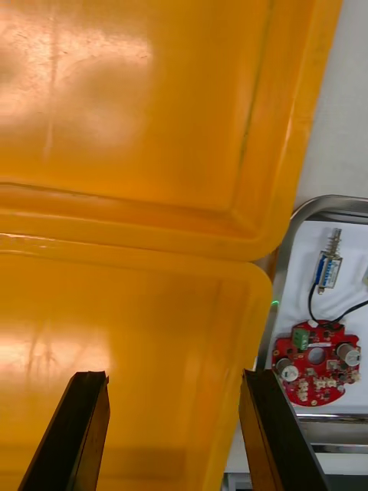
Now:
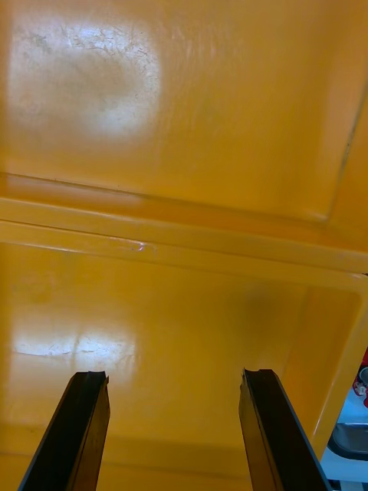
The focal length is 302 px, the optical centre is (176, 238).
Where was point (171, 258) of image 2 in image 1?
[45, 250]
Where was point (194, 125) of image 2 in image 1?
[84, 114]
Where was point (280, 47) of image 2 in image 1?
[168, 33]
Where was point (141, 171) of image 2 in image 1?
[32, 162]
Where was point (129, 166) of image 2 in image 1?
[20, 157]
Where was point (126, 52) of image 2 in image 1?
[5, 35]
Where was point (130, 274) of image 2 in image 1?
[31, 271]
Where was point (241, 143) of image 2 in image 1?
[136, 133]
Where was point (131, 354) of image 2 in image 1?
[40, 355]
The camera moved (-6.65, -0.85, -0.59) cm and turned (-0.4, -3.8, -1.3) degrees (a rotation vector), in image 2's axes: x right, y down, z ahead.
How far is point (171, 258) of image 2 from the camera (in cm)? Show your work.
In image 1: (45, 250)
Lens distortion: small
Without the rotation = (45, 250) rotated by (0.4, 3.8, 1.3) degrees = (68, 245)
Parallax in x = 68 - 171 = -103 px
Pixels from centre = 68 - 176 = -108 px
Depth = (focal length * move right - pixels from centre * move ahead) / parallax = (302 * (-6.65) - (-108) * (-0.59)) / (-103) = (-2008.3 - 63.72) / (-103) = -2072.02 / (-103) = 20.1 cm
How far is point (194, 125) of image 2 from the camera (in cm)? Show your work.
In image 1: (84, 114)
Lens distortion: small
Without the rotation = (84, 114) rotated by (0.4, 3.8, 1.3) degrees = (108, 112)
Parallax in x = 108 - 194 = -86 px
Pixels from centre = 108 - 176 = -68 px
Depth = (focal length * move right - pixels from centre * move ahead) / parallax = (302 * (-6.65) - (-68) * (-0.59)) / (-86) = (-2008.3 - 40.12) / (-86) = -2048.42 / (-86) = 23.8 cm
